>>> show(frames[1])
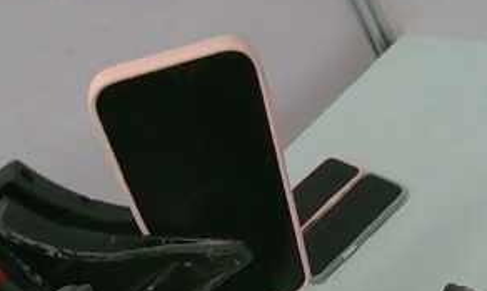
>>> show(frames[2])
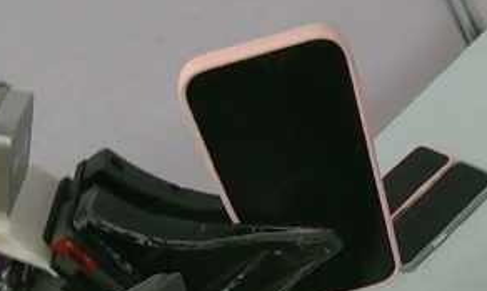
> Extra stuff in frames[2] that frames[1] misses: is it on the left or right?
left
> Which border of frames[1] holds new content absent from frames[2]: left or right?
right
